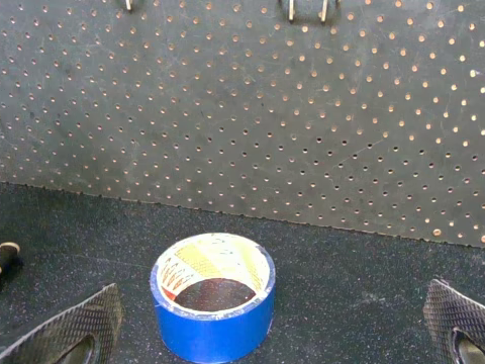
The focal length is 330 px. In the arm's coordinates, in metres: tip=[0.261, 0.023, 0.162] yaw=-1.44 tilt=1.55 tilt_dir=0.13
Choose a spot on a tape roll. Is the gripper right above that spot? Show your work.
Tape roll: at (216, 297)
Spot straight below the gripper: below the picture
Gap right in the picture ≈ -0.042 m
Gap up in the picture ≈ 0.121 m
Picture right, in the arm's axes = (cos(yaw), sin(yaw)) = (cos(-1.44), sin(-1.44)) = (0.130, -0.991)
Picture up, in the arm's axes = (-sin(yaw), cos(yaw)) = (0.991, 0.130)
Move = gap right · picture right + gap up · picture up = -0.042 · (0.130, -0.991) + 0.121 · (0.991, 0.130) = (0.114, 0.057) m
Goal = tip + move = (0.261, 0.023) + (0.114, 0.057) = (0.375, 0.080) m
Distance to move = √(0.114² + 0.057²) = 0.127 m
Lined up (within 0.02 m)? 0.127 ≥ 0.02, so no
